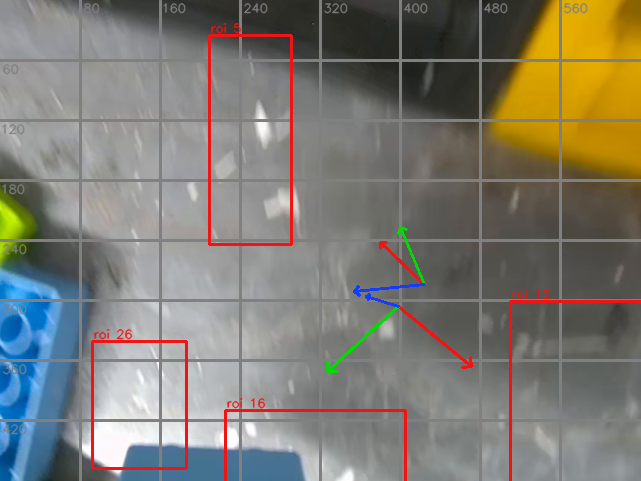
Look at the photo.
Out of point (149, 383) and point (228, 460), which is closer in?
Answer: point (228, 460)
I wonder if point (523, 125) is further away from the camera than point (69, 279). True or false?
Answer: false
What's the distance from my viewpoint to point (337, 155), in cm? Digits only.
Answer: 17.0
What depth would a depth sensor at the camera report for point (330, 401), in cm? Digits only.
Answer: 17.1
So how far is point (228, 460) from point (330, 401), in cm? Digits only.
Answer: 8.5
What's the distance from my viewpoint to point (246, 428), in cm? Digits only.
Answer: 17.4
